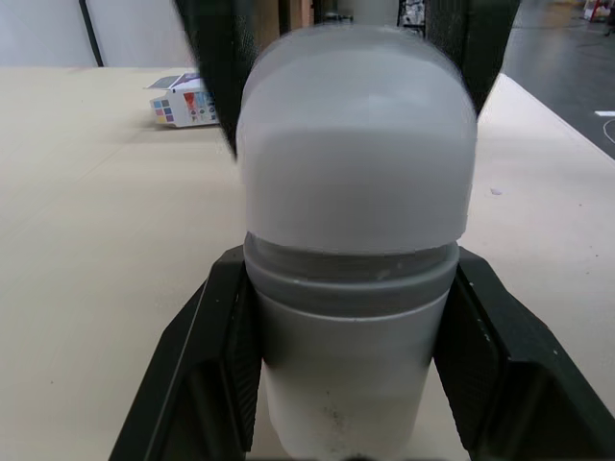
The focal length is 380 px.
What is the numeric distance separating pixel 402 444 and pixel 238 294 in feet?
0.194

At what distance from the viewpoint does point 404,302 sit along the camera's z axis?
6.3 cm

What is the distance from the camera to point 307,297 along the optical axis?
6.3 centimetres

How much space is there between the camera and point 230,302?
0.220 ft

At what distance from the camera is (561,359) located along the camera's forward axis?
59mm

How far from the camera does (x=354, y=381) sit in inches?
2.83

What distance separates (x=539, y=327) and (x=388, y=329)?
2.5cm

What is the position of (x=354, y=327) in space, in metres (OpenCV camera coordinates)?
(0.008, 0.017, 0.064)

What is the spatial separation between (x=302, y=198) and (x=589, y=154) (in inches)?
13.58

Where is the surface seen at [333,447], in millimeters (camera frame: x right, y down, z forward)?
(6, 49, 85)

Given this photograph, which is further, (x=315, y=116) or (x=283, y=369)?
(x=283, y=369)

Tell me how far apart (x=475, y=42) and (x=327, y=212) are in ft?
0.145

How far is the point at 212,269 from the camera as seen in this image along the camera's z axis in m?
0.076

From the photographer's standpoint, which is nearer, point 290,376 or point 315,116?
point 315,116

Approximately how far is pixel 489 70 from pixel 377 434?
8.0 cm

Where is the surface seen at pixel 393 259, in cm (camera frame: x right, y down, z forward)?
(1.4, 0.5, 6.0)

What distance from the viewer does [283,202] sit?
0.194 feet

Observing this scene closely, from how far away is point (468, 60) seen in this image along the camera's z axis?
0.231ft

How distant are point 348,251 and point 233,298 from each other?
0.024 m

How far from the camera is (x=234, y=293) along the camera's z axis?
69 millimetres
